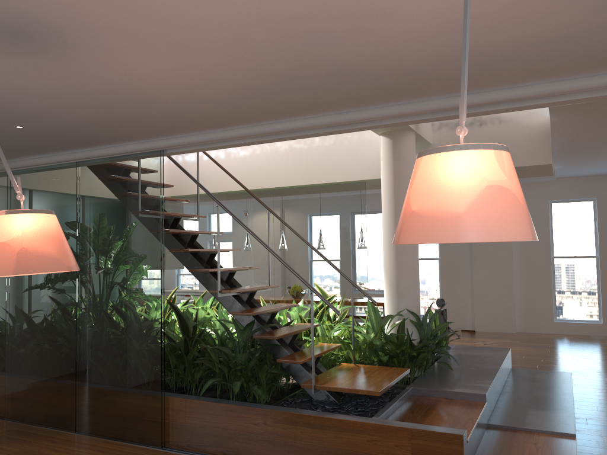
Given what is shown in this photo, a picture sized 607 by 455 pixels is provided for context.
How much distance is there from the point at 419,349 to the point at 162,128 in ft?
8.87

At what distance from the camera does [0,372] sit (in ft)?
16.0

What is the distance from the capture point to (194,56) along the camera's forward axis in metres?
2.36

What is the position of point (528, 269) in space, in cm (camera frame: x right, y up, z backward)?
(402, -76, -938)

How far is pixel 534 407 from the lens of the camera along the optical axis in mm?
4358

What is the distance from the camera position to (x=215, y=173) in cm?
669

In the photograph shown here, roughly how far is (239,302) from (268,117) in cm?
163

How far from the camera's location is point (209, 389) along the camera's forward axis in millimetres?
4412

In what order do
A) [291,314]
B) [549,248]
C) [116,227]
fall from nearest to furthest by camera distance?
[116,227] → [291,314] → [549,248]

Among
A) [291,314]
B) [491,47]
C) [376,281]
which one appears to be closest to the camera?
[491,47]

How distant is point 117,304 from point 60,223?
0.95 m

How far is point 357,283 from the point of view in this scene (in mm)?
5939

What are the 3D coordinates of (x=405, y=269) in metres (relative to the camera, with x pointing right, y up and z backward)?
(0.92, -0.38, -4.74)

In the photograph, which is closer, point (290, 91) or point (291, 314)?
point (290, 91)

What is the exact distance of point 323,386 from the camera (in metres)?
3.67

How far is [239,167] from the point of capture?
6.53 meters

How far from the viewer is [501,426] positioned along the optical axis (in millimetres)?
3917

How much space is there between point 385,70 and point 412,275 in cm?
255

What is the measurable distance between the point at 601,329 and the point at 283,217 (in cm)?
609

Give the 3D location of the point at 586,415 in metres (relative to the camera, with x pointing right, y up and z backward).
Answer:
(2.47, -1.65, -4.60)

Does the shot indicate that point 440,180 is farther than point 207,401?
No

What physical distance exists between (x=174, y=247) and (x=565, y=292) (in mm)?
7370

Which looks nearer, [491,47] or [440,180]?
[440,180]
